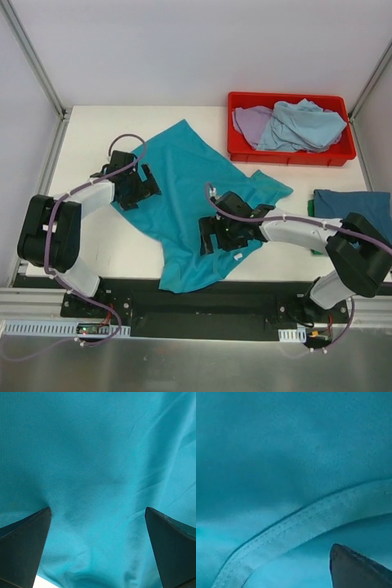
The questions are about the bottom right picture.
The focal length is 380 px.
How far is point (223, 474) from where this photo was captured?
16.3 centimetres

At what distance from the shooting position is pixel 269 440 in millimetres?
151

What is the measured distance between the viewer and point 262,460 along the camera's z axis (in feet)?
0.51

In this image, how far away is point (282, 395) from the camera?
0.14 meters

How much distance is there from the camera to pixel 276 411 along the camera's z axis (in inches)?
5.72

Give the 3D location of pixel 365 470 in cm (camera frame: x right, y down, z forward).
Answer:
(2.6, -0.7, 14.8)

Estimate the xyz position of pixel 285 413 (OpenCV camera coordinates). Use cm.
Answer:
(-0.3, -2.9, 14.5)

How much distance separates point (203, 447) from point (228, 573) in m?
0.07

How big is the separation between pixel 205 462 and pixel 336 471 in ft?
0.18

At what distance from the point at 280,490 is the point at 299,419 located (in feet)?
0.10

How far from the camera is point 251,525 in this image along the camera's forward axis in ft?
0.55

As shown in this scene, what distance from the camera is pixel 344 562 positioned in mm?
139

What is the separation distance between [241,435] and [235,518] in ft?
0.12

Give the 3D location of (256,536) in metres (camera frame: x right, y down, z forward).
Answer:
(-0.017, 0.021, 0.168)

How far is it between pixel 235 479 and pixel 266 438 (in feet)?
0.08

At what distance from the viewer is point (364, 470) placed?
0.15m

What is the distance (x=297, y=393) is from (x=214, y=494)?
5.7cm

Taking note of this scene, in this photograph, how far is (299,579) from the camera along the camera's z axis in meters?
0.18
